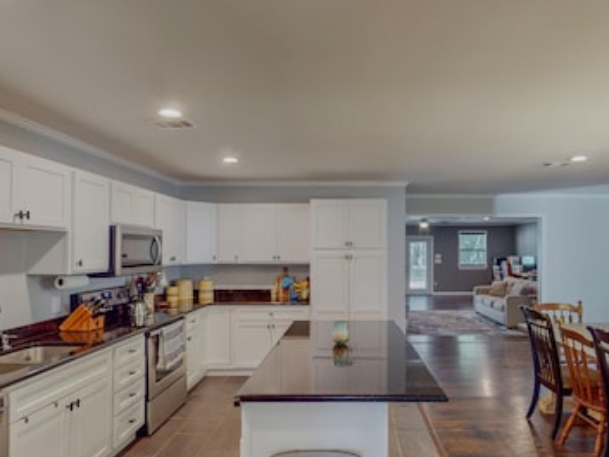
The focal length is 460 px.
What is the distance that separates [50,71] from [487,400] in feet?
14.2

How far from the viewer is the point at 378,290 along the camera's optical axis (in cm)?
533

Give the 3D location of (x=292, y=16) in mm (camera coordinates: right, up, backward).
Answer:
(-34, 797, -1792)

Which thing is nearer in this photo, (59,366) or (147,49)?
(147,49)

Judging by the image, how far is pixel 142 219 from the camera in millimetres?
4504

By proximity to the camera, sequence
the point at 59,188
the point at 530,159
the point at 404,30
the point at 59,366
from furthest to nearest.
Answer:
1. the point at 530,159
2. the point at 59,188
3. the point at 59,366
4. the point at 404,30

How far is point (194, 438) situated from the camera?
369 cm

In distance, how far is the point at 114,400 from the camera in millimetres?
3301

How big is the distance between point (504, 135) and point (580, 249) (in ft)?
17.5

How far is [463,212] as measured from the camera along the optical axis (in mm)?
7673

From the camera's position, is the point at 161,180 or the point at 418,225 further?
the point at 418,225

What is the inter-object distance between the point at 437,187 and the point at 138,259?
13.5 ft

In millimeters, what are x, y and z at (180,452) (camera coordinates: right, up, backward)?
(-900, -1668, -3451)

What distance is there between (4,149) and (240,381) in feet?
11.1

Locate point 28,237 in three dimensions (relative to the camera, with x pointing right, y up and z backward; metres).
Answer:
(-1.92, -0.07, -3.47)

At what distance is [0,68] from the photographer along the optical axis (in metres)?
2.42

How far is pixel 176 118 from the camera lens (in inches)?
126

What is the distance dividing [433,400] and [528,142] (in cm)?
269

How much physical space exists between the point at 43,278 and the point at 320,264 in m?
2.78

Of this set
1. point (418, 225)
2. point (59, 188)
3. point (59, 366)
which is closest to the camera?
point (59, 366)

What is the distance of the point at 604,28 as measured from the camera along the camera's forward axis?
178cm

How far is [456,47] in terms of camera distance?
2.00m

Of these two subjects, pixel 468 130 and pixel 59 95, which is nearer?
pixel 59 95
